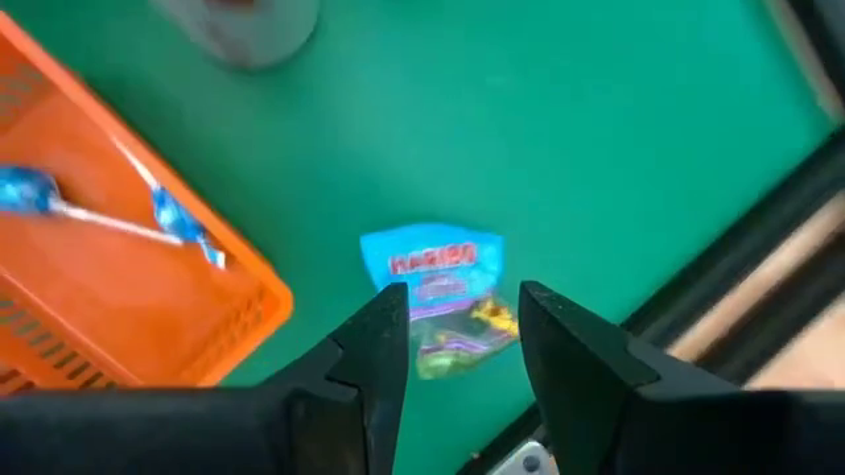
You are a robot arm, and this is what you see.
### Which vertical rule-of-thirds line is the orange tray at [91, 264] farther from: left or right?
right

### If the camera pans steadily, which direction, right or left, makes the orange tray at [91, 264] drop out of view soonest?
right

